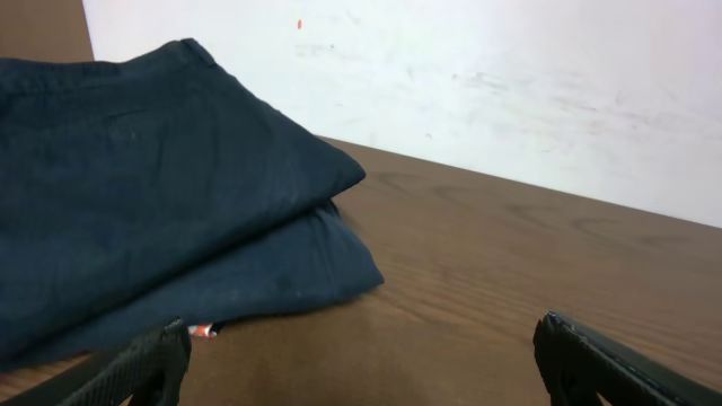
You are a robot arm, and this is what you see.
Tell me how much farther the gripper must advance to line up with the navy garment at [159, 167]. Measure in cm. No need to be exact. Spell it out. Sixteen centimetres
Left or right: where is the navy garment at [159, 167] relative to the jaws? Left
